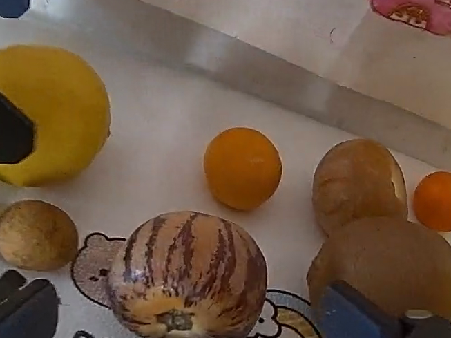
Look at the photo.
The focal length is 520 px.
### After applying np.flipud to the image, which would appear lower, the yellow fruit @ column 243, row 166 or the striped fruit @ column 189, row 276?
The yellow fruit.

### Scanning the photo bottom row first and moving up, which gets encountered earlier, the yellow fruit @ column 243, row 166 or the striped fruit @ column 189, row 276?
The striped fruit.

